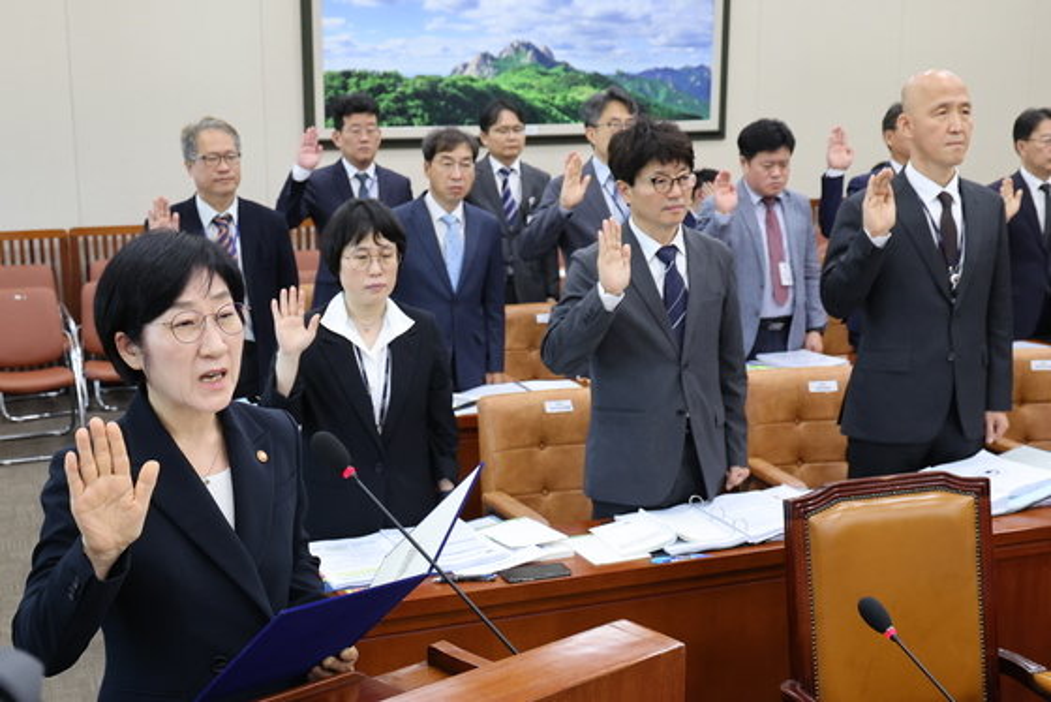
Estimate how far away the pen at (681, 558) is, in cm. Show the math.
Edge pixels: (649, 560), (705, 555)
Actual size across the view ≈ 12.9 cm
Apparent size = √((705 − 649)² + (560 − 555)²) = 56 px
Focal length ≈ 1210 px
Depth = focal length × actual size ÷ apparent size = 1210 × 12.9 ÷ 56 = 278.7 cm
